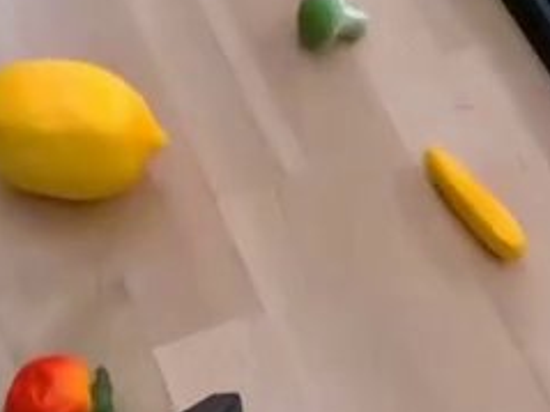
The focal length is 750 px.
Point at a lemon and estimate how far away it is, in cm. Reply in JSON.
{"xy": [63, 127], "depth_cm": 26.7}
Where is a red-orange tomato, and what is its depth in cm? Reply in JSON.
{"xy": [47, 403], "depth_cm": 23.9}
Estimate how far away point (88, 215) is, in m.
0.302
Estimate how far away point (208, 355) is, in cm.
29.1
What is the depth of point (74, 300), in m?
0.287
